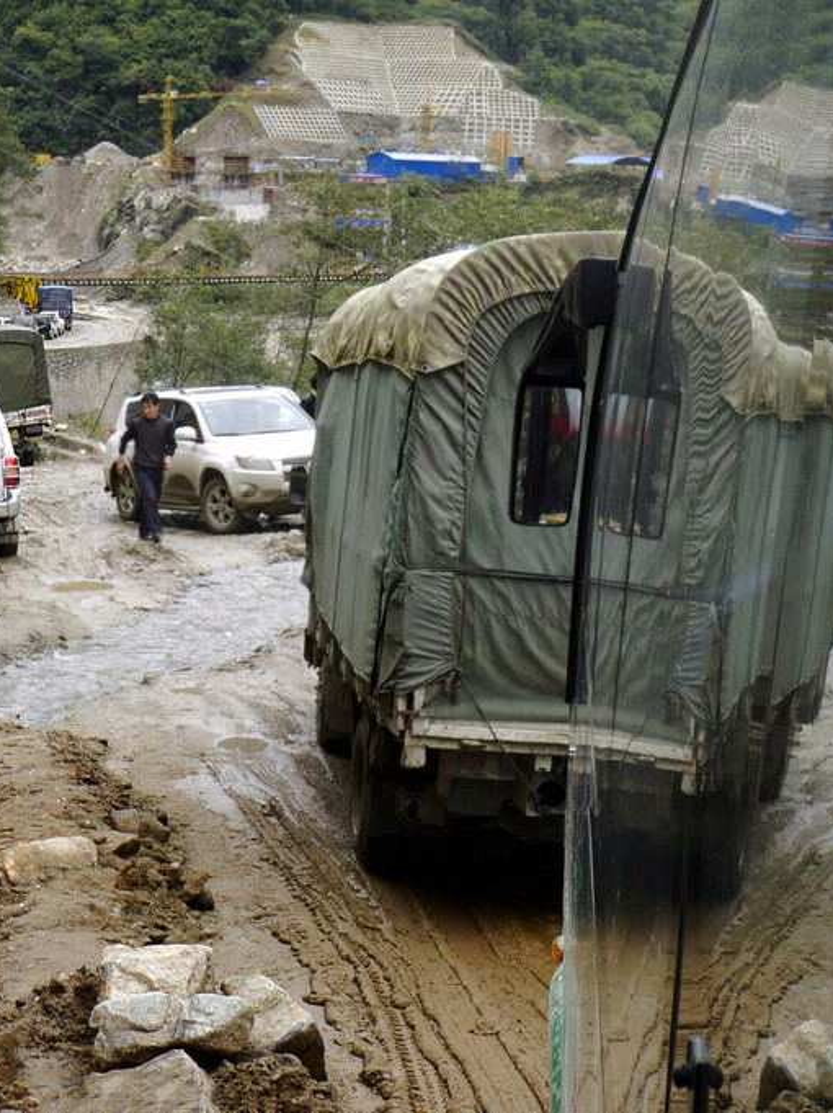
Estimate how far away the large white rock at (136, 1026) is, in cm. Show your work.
Endpoints: (89, 1019), (179, 1019)
True size ≈ 33.8 cm
Apparent size = 179 - 89 = 90 px
Focal length ≈ 1410 px
Distance = focal length · true size / apparent size = 1410 · 33.8 / 90 = 529.5 cm
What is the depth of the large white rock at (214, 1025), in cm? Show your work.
Endpoints: (177, 1025), (253, 1025)
True size ≈ 28.2 cm
Apparent size = 253 - 177 = 76 px
Distance = focal length · true size / apparent size = 1410 · 28.2 / 76 = 523.2 cm
